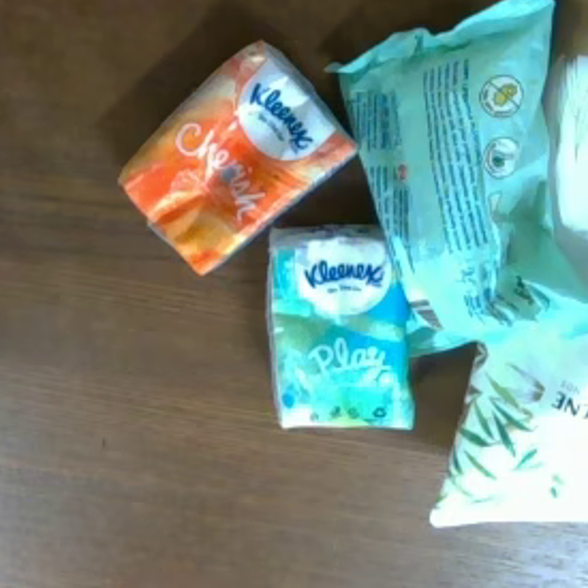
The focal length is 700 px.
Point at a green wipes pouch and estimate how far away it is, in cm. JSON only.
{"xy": [338, 302], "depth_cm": 25.2}
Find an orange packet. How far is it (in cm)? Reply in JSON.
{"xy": [253, 142], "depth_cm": 24.9}
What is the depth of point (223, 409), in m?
0.297
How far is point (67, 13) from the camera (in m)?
0.271
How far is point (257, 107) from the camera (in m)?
0.248
